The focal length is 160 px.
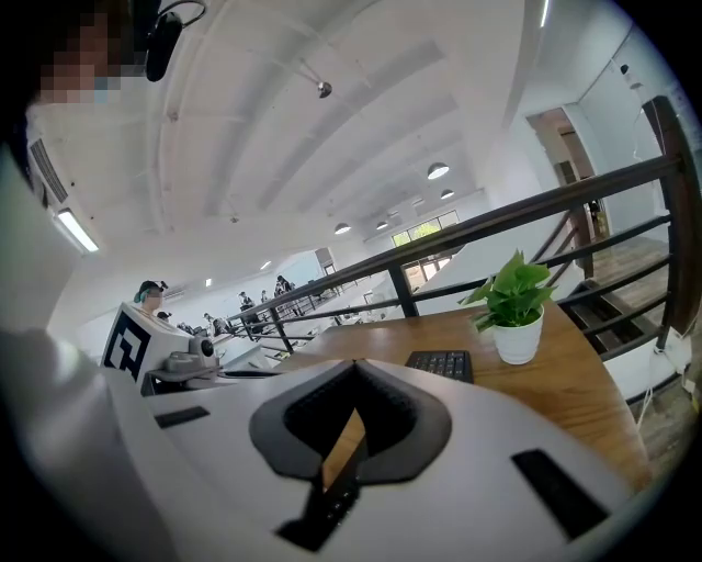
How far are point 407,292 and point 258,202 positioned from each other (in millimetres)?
4420

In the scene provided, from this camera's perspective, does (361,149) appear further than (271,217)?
No

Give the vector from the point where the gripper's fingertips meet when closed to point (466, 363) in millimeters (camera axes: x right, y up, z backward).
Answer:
(204, -100, -136)

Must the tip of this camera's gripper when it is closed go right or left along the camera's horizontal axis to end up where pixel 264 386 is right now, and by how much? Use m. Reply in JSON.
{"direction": "left", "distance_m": 0.036}

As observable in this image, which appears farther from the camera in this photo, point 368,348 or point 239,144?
point 239,144

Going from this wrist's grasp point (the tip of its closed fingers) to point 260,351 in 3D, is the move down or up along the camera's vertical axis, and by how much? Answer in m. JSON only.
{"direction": "down", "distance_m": 0.483}

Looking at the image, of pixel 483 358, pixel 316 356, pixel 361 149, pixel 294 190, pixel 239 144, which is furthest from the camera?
pixel 294 190

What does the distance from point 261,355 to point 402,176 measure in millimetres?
5518

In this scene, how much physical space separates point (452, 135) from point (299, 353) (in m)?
5.428

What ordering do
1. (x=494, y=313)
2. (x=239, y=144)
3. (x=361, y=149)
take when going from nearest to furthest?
(x=494, y=313) < (x=239, y=144) < (x=361, y=149)

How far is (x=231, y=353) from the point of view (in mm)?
1011

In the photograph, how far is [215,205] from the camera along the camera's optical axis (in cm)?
281.3

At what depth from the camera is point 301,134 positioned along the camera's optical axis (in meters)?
2.381

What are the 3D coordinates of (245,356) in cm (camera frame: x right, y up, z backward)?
(-77.1, -54.4, -96.2)

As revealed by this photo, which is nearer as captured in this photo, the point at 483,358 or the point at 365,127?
the point at 483,358

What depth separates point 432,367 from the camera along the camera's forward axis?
27.4 cm

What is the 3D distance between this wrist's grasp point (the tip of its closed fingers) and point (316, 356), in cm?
59.6

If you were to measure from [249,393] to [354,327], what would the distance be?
754 mm

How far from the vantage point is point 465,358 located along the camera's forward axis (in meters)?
0.255

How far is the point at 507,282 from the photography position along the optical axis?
21.6cm

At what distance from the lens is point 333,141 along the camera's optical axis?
9.323ft

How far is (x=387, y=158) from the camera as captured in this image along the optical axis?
3794 mm

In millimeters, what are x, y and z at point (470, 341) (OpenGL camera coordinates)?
(284, -159, -349)

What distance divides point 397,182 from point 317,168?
262.1cm

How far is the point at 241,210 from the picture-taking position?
3.506 meters

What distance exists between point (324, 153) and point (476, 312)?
4.027 metres

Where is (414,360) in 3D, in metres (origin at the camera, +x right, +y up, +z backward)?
(0.122, -0.173, -0.316)
